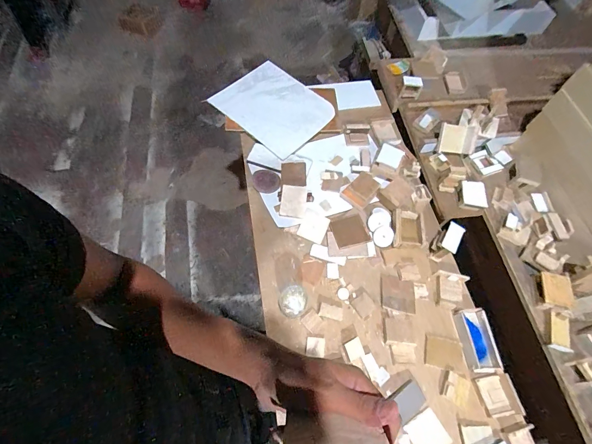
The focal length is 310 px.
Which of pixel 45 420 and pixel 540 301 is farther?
pixel 540 301

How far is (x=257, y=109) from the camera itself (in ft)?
3.273

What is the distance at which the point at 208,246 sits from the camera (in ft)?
5.298

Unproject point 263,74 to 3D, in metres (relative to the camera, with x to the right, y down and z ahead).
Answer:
(-0.110, -0.502, 1.049)

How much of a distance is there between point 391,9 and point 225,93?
830 millimetres

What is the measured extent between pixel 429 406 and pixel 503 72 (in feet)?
3.874

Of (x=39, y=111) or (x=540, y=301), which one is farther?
(x=39, y=111)

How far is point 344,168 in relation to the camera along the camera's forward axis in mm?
935

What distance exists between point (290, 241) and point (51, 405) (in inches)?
22.49

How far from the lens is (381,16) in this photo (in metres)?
1.436

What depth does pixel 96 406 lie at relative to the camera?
0.346 m

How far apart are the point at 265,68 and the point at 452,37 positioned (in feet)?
2.245

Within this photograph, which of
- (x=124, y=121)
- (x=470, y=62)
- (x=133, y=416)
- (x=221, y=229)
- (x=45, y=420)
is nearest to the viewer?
(x=45, y=420)

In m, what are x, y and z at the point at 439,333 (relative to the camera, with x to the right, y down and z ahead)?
(0.339, 0.265, 0.728)

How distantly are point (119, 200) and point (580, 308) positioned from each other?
201.9 cm

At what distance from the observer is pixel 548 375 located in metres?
0.711

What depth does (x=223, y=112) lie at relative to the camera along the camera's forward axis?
0.977m

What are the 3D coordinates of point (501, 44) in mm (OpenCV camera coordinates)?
(766, -662, 1147)

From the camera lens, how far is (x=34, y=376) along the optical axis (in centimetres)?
32.2

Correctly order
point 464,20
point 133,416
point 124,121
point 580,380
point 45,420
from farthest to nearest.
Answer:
point 124,121 > point 464,20 > point 580,380 > point 133,416 > point 45,420

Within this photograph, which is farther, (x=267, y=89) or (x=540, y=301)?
(x=267, y=89)

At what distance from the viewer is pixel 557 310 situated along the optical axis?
719 millimetres

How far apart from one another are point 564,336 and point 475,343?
20.0cm
